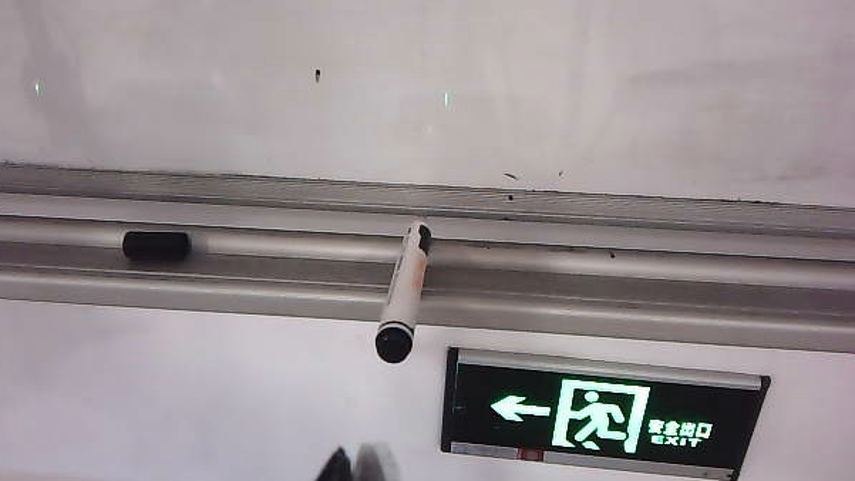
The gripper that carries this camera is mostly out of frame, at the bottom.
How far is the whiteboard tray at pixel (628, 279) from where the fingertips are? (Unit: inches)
11 inches, roughly.

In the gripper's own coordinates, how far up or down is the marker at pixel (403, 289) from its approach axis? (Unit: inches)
In the gripper frame, the vertical correction needed to align with the marker at pixel (403, 289) is 4 inches down.

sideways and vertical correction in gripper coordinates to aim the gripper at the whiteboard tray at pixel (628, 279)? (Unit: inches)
It's 5 inches right and 5 inches down in the gripper's frame.

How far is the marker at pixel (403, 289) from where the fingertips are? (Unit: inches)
8 inches, roughly.

